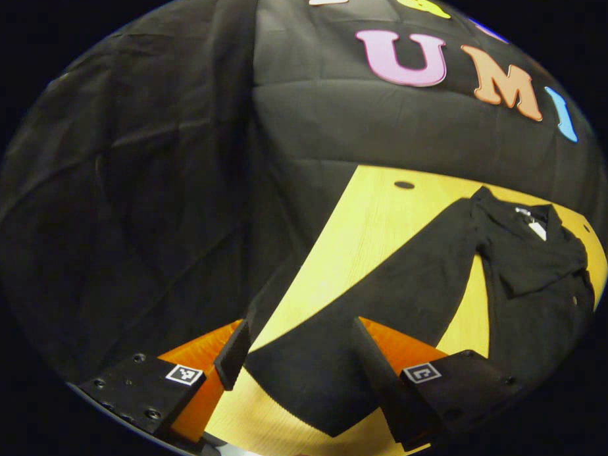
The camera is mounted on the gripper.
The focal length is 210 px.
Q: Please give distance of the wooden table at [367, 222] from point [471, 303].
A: Roughly 0.234 metres.
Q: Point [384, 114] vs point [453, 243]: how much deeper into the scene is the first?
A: Around 0.271 metres deeper.
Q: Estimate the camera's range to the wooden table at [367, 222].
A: Looks like 0.359 metres.
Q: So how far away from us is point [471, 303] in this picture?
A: Looks like 0.182 metres.
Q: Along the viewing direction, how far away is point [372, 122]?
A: That's 0.571 metres.
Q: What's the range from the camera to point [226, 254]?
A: 0.681 metres from the camera.
